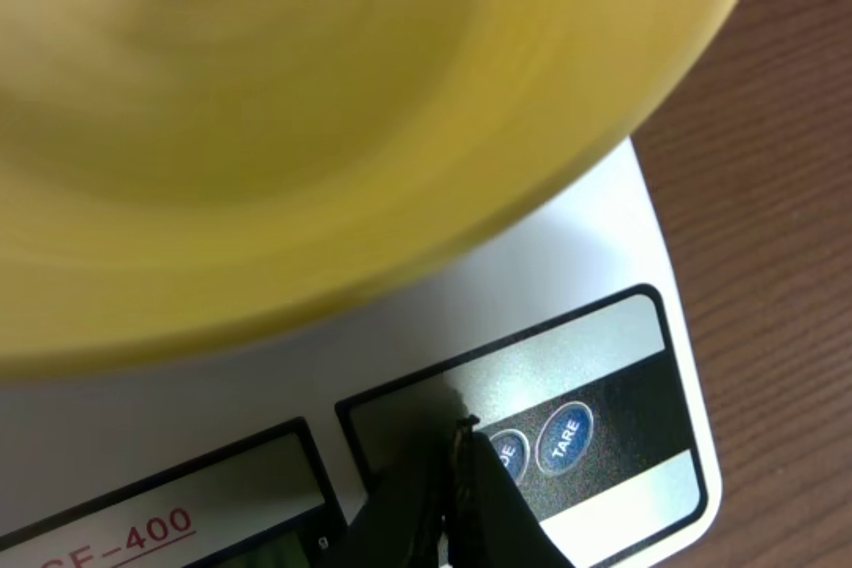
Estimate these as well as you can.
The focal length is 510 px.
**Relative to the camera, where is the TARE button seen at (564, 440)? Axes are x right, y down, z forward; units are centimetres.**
[2.3, 3.1, 10.2]

